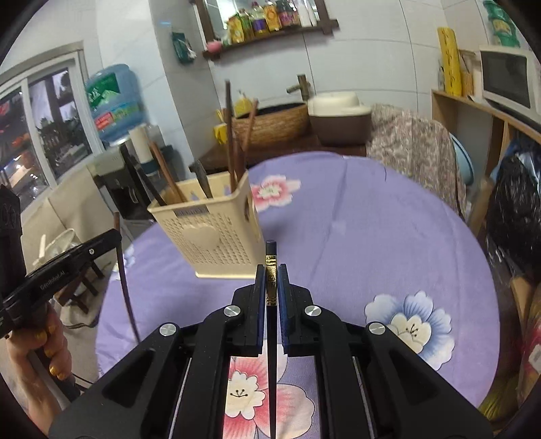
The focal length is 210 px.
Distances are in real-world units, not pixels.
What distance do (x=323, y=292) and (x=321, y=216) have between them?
168mm

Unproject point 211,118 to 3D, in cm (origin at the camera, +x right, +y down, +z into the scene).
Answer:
(-34.2, -57.7, 107.3)

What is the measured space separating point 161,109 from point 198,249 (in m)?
0.903

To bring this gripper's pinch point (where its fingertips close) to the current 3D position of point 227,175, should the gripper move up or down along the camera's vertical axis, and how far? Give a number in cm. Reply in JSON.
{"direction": "up", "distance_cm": 9.7}

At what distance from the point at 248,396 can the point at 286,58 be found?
128.8 centimetres

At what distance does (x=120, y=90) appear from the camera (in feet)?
2.109

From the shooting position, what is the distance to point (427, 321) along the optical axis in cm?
18.6

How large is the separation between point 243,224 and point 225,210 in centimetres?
3.0

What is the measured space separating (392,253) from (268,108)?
97.2cm

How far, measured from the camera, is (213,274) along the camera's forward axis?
0.339 metres

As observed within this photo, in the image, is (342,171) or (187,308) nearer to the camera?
(187,308)

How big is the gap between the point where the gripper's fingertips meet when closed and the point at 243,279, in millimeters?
210

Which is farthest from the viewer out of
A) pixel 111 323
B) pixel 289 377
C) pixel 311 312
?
pixel 111 323

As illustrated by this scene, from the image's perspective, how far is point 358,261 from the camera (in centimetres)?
29.9

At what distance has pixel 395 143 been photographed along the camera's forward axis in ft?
1.991

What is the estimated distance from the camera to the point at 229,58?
0.937 meters

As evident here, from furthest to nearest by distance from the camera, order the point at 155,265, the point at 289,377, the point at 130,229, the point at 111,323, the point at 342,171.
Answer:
the point at 130,229 > the point at 342,171 > the point at 155,265 > the point at 111,323 > the point at 289,377

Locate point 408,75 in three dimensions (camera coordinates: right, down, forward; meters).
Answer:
(0.743, -0.764, 0.729)

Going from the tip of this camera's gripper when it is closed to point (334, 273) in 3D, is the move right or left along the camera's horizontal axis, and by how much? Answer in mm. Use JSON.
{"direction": "right", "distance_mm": 95}

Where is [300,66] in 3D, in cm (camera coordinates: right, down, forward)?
(15.9, -81.8, 89.3)

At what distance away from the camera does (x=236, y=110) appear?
1076 millimetres

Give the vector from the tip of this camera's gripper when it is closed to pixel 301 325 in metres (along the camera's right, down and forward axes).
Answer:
(0.011, 0.006, -0.056)

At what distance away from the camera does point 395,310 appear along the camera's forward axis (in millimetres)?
217

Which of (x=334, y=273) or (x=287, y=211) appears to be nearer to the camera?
(x=334, y=273)

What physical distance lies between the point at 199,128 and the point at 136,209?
0.564 meters

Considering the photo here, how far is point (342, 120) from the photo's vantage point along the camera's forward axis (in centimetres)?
60.4

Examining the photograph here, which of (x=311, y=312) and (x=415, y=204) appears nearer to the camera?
(x=311, y=312)
